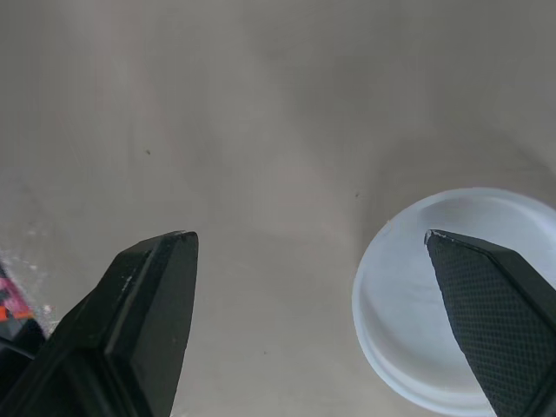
> What's the as-the-crow-flies distance from the spot at (316, 143) to the spot at (120, 38) in centimetres? Reply in plain English.
The 3D distance between the spot at (316, 143) and the spot at (120, 38) comes to 8.0 centimetres.
> Give an estimate of the distance between the white lid at pixel (407, 295) and the spot at (167, 165). (in centimetres) Reply in plain English.
A straight line from the white lid at pixel (407, 295) to the spot at (167, 165) would be 9.2 centimetres long.
> distance from camera to the white lid at pixel (407, 295) in centimetres? Reply in plain English.
Seen from the camera, the white lid at pixel (407, 295) lies at a depth of 10.7 centimetres.
> Estimate the distance between the camera and the spot at (120, 38). (in centimetres) Reply in plain English.
The distance from the camera to the spot at (120, 38) is 12.1 centimetres.
> Need depth of the spot at (269, 360) from the camera. (in centimetres) Reply in plain English.
Measured from the camera, the spot at (269, 360) is 12.0 centimetres away.
> depth of the spot at (167, 165)
(in centimetres) Reply in plain English.
The distance from the camera to the spot at (167, 165) is 12.2 centimetres.
> What distance is the spot at (193, 72) from the camera at in centimetres? Reply in plain English.
As far as I can tell, the spot at (193, 72) is 11.8 centimetres from the camera.
> So how far is the spot at (271, 166) from the spot at (193, 72) in centimetres? Reply in plain English.
Straight-line distance, the spot at (271, 166) to the spot at (193, 72): 4.3 centimetres.
